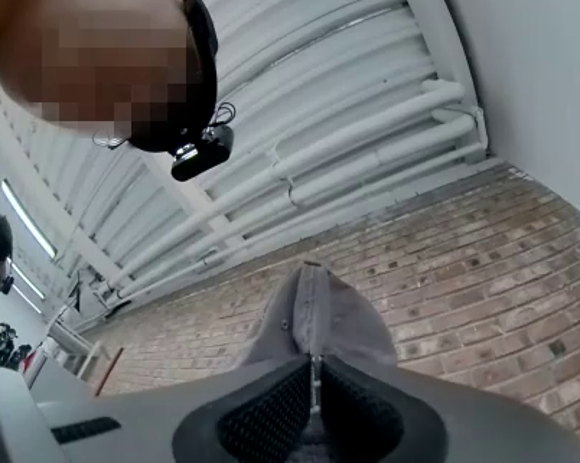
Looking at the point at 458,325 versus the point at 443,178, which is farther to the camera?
the point at 443,178

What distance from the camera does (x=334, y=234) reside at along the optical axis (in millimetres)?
1223

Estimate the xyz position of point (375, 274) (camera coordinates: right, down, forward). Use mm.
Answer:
(343, 173, 815)

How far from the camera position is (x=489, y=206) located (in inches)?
28.31

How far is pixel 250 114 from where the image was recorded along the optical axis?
1.339 m

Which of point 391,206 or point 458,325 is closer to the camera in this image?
point 458,325

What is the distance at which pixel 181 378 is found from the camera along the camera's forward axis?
3.019 feet

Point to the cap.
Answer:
(318, 306)

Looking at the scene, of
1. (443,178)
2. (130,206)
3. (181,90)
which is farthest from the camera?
(130,206)

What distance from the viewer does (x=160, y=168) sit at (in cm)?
143.1

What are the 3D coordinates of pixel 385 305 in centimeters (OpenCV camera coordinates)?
(33.1, 25.5, 68.1)

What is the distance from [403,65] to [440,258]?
1.167 metres

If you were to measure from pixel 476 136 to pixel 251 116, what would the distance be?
51.76 inches

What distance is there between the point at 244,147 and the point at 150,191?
0.989 metres

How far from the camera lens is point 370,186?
108.9cm

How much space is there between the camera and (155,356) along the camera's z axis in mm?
1201

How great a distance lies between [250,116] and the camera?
1344 millimetres

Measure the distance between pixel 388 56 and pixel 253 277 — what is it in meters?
1.579
